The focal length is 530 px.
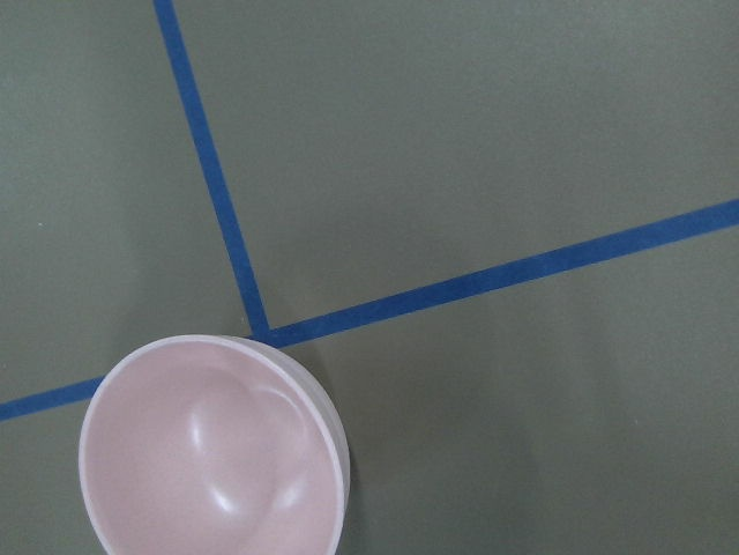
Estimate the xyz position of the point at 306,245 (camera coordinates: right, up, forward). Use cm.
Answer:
(-3.0, 1.4, 25.5)

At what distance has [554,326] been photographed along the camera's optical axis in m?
0.230

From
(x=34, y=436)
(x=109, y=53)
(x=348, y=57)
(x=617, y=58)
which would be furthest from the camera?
(x=34, y=436)

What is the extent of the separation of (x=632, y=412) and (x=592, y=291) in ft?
0.175

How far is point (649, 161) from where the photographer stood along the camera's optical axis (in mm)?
217

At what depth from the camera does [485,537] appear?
0.799ft

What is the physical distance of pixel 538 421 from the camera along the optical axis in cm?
23.5

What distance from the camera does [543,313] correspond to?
0.758 ft

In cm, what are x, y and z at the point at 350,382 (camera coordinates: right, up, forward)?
(-0.9, -5.1, 25.5)

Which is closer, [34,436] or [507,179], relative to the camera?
[507,179]

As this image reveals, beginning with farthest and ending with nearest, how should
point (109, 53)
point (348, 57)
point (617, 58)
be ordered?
point (109, 53), point (348, 57), point (617, 58)

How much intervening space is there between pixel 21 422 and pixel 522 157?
305mm

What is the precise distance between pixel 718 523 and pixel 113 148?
330 mm

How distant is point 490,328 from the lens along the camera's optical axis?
0.237 meters

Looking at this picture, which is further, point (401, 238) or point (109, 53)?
point (109, 53)

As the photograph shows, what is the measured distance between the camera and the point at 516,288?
23.3 centimetres

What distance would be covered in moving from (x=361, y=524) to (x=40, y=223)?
233 mm

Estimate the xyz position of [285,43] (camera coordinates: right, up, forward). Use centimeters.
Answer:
(-4.0, 10.9, 25.1)

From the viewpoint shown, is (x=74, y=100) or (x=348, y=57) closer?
(x=348, y=57)

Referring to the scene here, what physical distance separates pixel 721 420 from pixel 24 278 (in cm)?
35.0

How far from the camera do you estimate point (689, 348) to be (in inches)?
8.59

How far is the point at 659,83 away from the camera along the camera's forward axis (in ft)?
0.704

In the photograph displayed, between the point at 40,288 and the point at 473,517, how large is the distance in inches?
10.10
